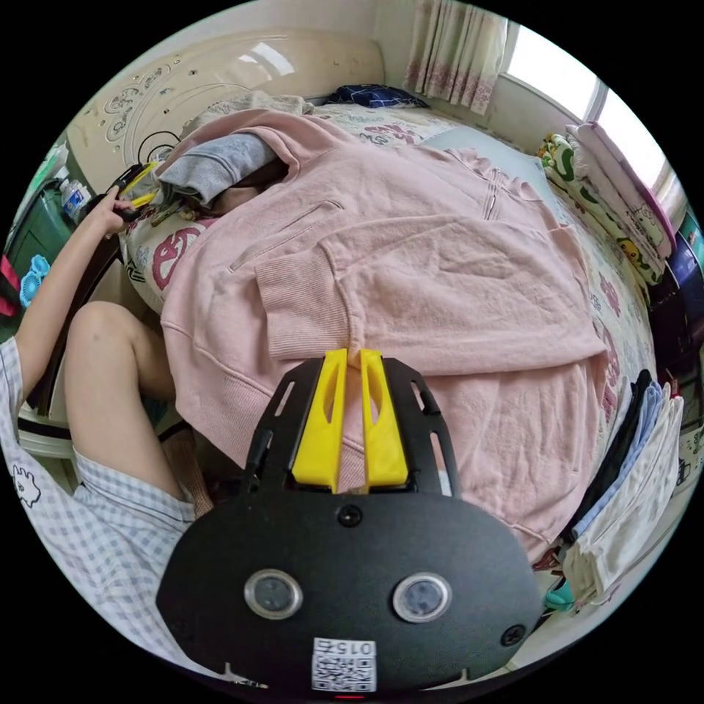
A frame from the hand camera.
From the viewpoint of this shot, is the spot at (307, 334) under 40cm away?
yes
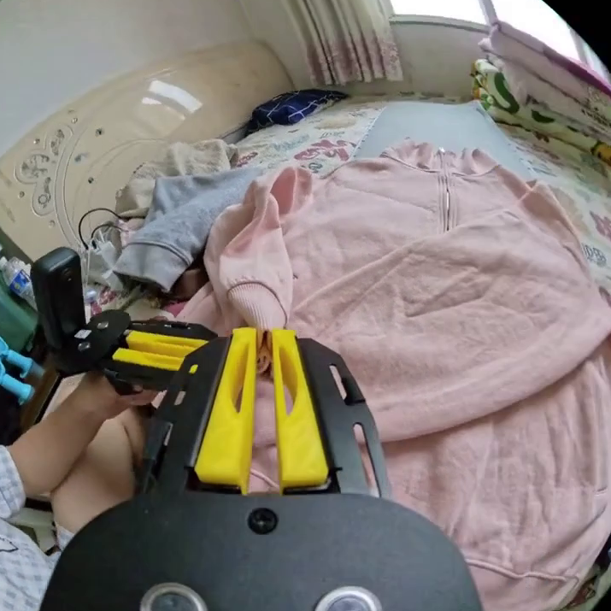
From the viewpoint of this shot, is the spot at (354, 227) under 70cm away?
yes
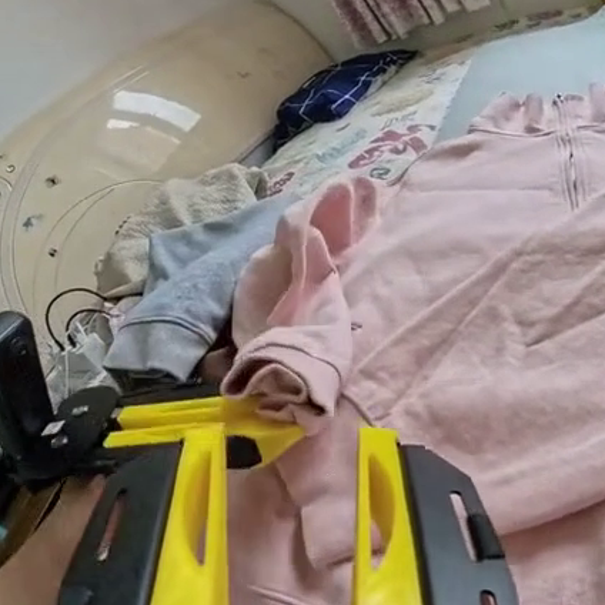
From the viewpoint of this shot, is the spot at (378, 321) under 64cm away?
yes
